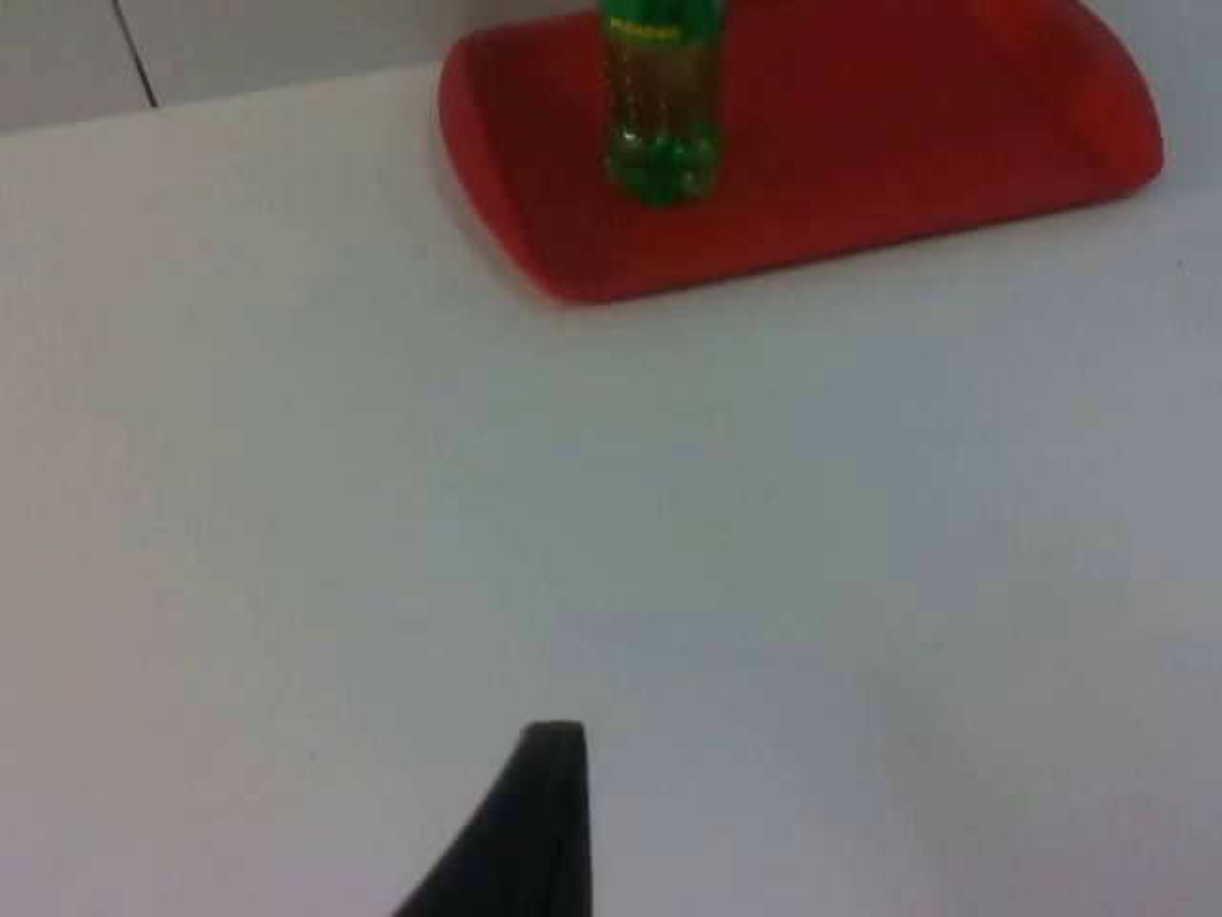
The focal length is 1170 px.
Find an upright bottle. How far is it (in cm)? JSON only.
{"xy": [663, 115], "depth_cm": 58.9}
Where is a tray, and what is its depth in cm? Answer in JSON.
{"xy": [858, 180], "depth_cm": 63.6}
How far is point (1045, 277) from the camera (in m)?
0.59
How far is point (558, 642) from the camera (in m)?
0.46
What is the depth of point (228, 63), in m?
0.69
